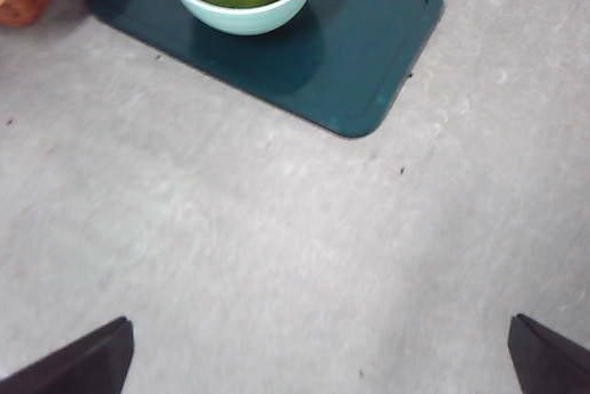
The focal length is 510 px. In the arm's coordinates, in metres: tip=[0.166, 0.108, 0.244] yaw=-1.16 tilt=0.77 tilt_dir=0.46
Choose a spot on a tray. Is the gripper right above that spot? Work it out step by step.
Tray: at (367, 51)
Where the gripper would land: (336, 392)
Gap right in the picture ≈ 0.028 m
Gap up in the picture ≈ 0.264 m
Picture right, in the arm's axes = (cos(yaw), sin(yaw)) = (cos(-1.16), sin(-1.16)) = (0.399, -0.917)
Picture up, in the arm's axes = (-sin(yaw), cos(yaw)) = (0.917, 0.399)
Move = gap right · picture right + gap up · picture up = 0.028 · (0.399, -0.917) + 0.264 · (0.917, 0.399) = (0.253, 0.080) m
New position = tip + move = (0.166, 0.108) + (0.253, 0.080) = (0.419, 0.188) m
Distance to move = √(0.253² + 0.080²) = 0.265 m
Lined up (within 0.02 m)? 0.265 ≥ 0.02, so no
